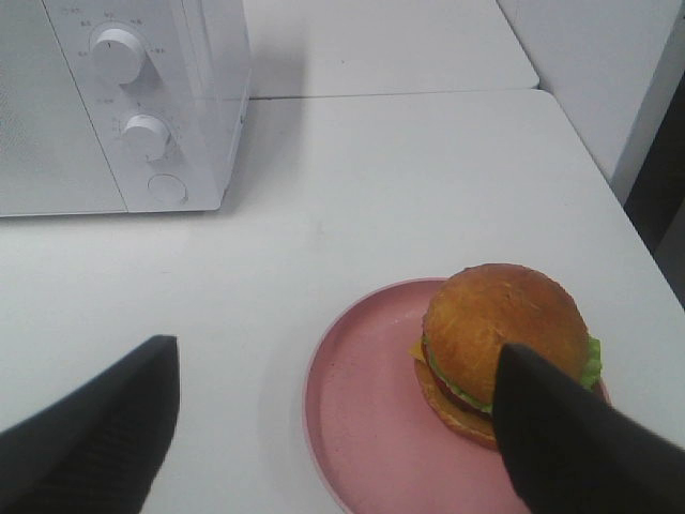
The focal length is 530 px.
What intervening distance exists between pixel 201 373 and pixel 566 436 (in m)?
0.35

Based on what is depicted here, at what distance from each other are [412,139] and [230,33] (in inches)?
9.34

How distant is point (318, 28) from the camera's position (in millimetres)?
860

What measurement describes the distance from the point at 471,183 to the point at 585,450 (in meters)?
0.49

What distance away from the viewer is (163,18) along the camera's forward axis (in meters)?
0.40

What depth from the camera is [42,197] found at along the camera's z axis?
0.52 metres

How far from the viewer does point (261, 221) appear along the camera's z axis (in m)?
0.54

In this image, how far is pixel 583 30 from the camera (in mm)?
612

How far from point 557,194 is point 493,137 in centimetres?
11.5

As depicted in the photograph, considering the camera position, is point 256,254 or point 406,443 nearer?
point 406,443

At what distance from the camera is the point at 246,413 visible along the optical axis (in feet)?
1.26

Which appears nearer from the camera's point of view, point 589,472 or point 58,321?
point 589,472

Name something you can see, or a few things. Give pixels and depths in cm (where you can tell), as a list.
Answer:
- pink plate (359, 419): 37.6 cm
- burger (501, 339)

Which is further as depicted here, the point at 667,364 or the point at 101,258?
the point at 101,258

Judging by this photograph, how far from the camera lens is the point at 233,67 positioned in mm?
607

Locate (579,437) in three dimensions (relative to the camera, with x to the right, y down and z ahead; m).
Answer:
(0.041, 0.034, 0.093)

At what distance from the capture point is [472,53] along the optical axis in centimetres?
78.3

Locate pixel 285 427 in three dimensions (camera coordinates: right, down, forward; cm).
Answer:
(-4.1, 13.3, 37.4)
